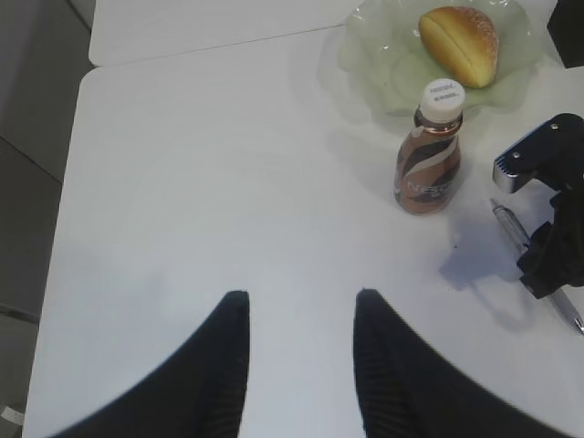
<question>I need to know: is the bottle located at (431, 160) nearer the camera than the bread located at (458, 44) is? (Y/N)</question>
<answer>Y.</answer>
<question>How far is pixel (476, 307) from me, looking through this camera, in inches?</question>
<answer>About 16.6in.</answer>
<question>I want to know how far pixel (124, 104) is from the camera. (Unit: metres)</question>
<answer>About 0.605m.</answer>
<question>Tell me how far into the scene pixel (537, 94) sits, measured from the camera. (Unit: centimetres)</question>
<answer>About 51.6cm.</answer>
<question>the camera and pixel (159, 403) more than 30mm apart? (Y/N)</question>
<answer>Y.</answer>
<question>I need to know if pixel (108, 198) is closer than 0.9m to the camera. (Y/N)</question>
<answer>Y.</answer>
